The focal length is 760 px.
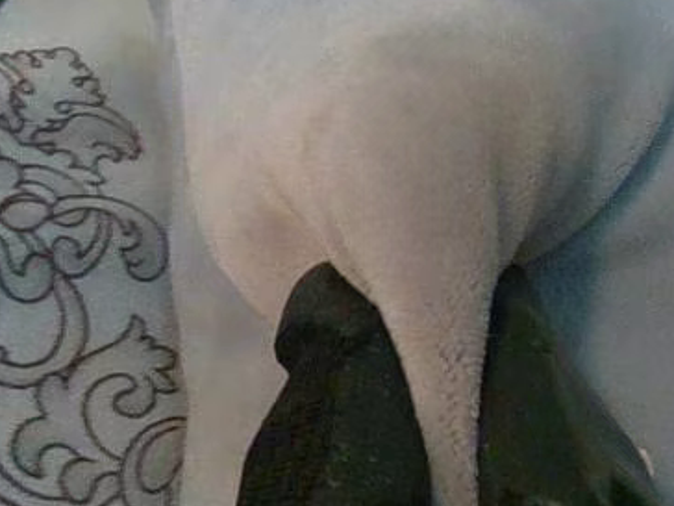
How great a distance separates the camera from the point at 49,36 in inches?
10.24

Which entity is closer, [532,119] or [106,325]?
[532,119]

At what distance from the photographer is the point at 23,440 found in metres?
0.166

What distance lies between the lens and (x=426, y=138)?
80 millimetres

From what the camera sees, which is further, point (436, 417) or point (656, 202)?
point (656, 202)

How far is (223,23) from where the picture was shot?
16.8 centimetres

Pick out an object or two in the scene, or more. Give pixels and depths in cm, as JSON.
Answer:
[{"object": "grey pillow", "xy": [499, 93], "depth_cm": 8.8}]

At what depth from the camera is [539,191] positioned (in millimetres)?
91

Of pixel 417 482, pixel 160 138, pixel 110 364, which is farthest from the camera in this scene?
pixel 160 138

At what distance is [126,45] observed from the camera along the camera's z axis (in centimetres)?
27.8

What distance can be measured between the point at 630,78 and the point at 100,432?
5.39 inches

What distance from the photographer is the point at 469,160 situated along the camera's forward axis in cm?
8.0

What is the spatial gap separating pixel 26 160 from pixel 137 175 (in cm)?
3.3

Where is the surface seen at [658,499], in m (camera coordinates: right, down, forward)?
(0.028, 0.022, 0.066)

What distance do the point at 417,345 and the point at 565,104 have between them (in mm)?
43

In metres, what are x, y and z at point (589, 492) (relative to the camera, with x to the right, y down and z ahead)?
(0.020, 0.019, 0.060)

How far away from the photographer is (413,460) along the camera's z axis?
0.064 meters

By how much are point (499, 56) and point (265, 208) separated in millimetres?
37
